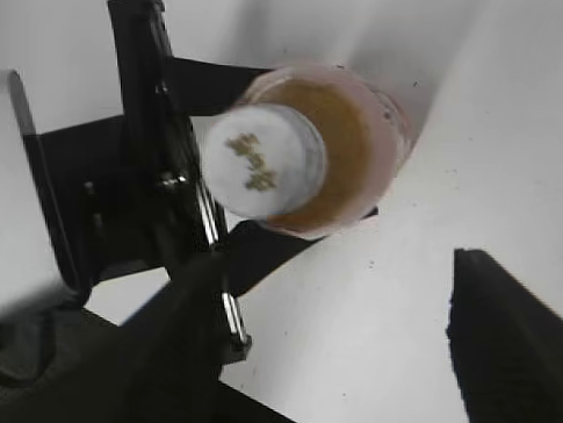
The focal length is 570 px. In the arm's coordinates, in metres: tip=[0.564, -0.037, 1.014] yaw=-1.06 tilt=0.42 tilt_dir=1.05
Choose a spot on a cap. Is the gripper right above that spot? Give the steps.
Cap: at (262, 162)
Going straight down, the gripper lands at: (415, 190)
Gap right in the image ≈ -0.021 m
Gap up in the image ≈ 0.028 m
Image right, in the arm's axes = (cos(yaw), sin(yaw)) = (cos(-1.06), sin(-1.06)) = (0.489, -0.872)
Image up, in the arm's axes = (-sin(yaw), cos(yaw)) = (0.872, 0.489)
Move = gap right · image right + gap up · image up = -0.021 · (0.489, -0.872) + 0.028 · (0.872, 0.489) = (0.014, 0.032) m
New position = tip + move = (0.564, -0.037) + (0.014, 0.032) = (0.578, -0.005) m
Length of the move = √(0.014² + 0.032²) = 0.035 m
Lined up (within 0.02 m)? 0.035 ≥ 0.02, so no
